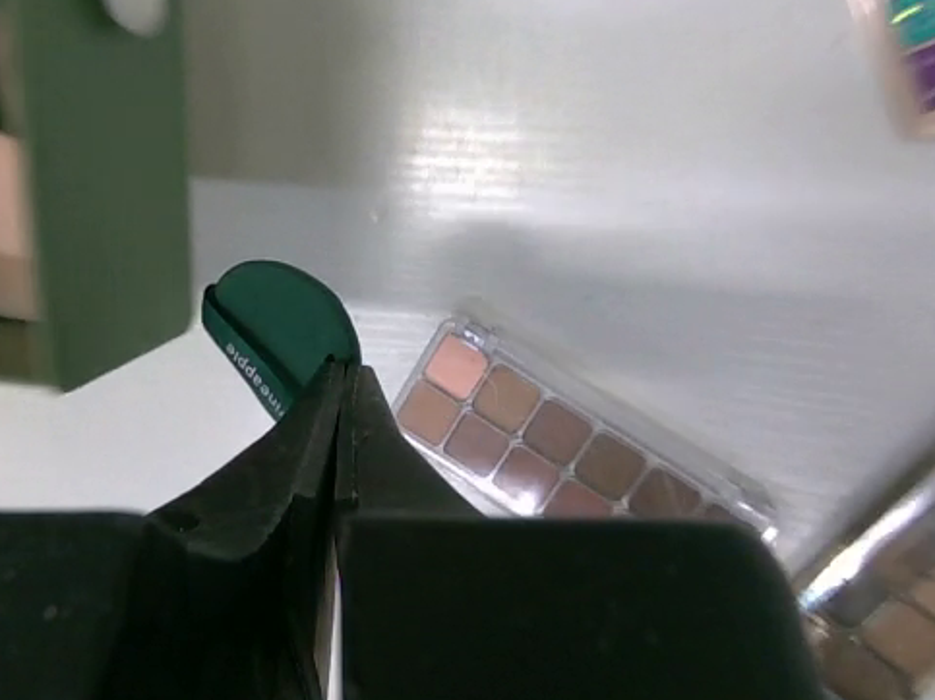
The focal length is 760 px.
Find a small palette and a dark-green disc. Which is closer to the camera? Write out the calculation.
Small palette: at (918, 6), depth ≈ 21.5 cm
Dark-green disc: at (275, 323), depth ≈ 14.8 cm
Compare the depths: 14.8 < 21.5
Closer: dark-green disc
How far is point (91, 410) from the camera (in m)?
0.332
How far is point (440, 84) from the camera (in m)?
0.264
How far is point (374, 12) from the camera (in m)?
0.267
